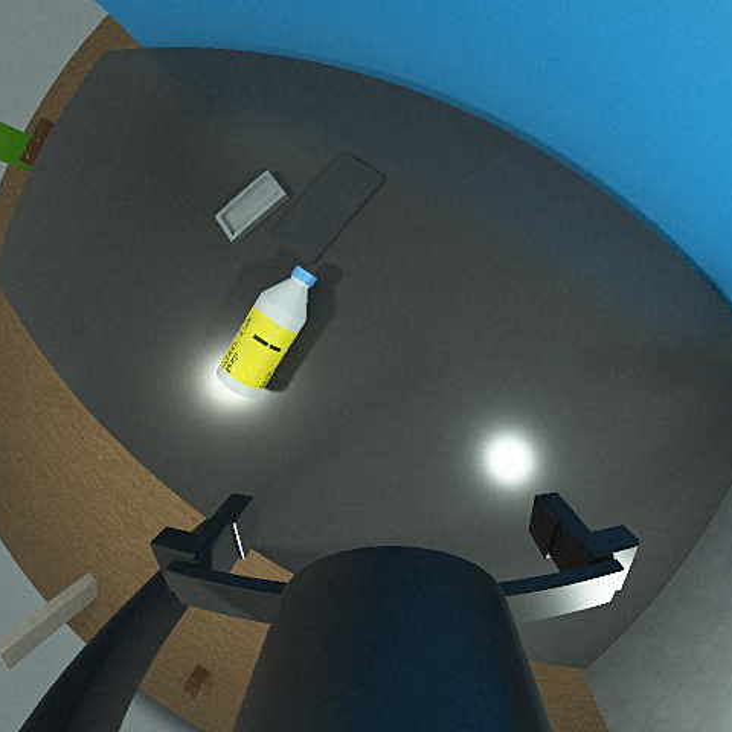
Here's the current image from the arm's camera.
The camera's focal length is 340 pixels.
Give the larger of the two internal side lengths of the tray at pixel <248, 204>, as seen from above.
Approximately 87mm
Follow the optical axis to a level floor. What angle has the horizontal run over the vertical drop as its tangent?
Approximately 9°
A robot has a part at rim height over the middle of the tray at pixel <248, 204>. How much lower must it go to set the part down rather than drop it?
Approximately 8mm
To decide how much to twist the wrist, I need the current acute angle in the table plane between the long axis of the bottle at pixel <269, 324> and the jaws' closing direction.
Approximately 54°
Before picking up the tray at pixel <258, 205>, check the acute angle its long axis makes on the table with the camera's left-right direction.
Approximately 38°
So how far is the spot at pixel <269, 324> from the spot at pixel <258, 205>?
Approximately 192mm
